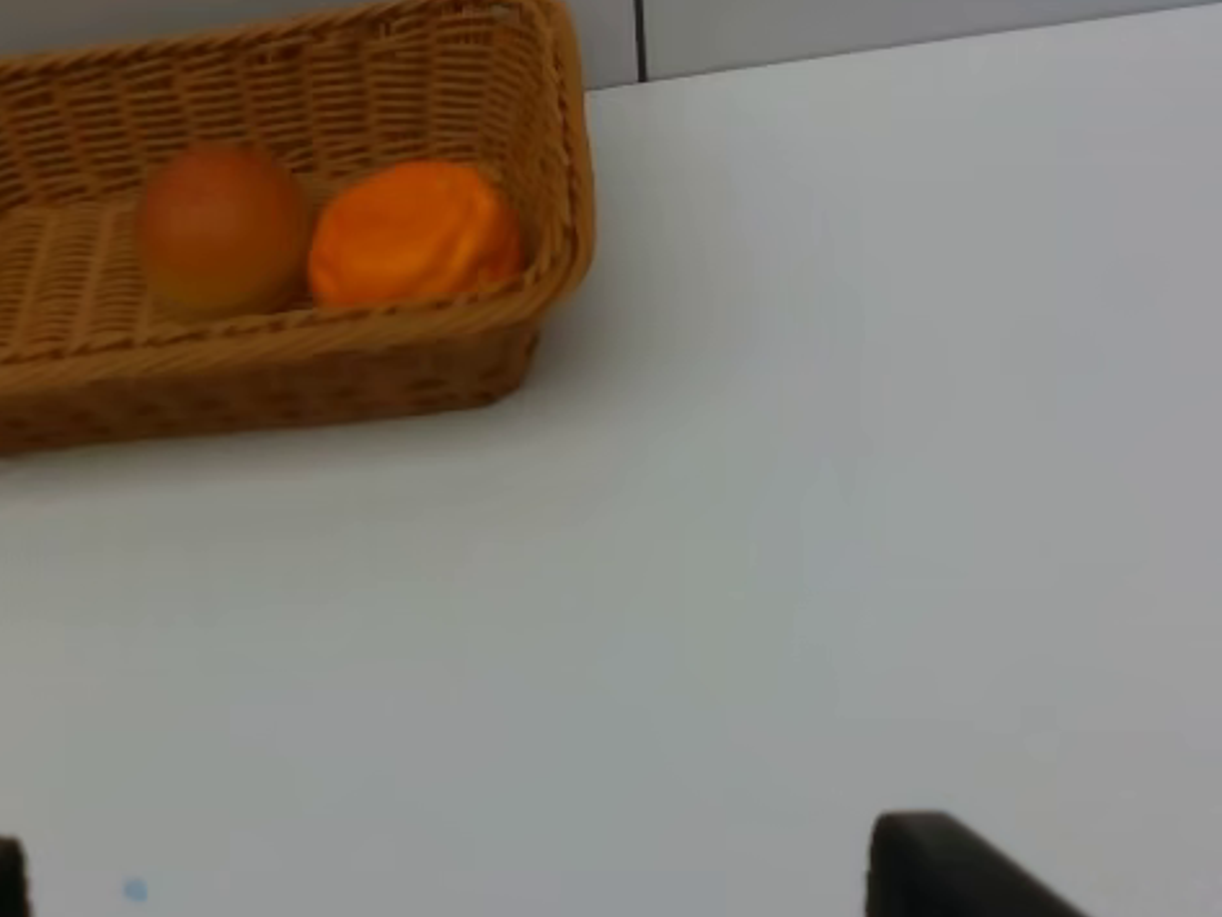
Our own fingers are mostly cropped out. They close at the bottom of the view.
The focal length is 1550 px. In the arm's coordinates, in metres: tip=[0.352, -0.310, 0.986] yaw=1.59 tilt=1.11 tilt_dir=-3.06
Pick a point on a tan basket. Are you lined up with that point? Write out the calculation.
Tan basket: pixel (166, 381)
Where the gripper would land if lowered straight down: below the image
Offset right in the image ~ -0.111 m
Offset up in the image ~ 0.312 m
Image right, in the arm's axes = (cos(yaw), sin(yaw)) = (cos(1.59), sin(1.59)) = (-0.019, 1.000)
Image up, in the arm's axes = (-sin(yaw), cos(yaw)) = (-1.000, -0.019)
Move = offset right * image right + offset up * image up = -0.111 * (-0.019, 1.000) + 0.312 * (-1.000, -0.019) = (-0.310, -0.117) m
New position = tip + move = (0.352, -0.310) + (-0.310, -0.117) = (0.042, -0.427) m
Distance to move = sqrt((-0.310)**2 + (-0.117)**2) = 0.331 m
Lined up (within 0.02 m)? 0.331 >= 0.02, so no
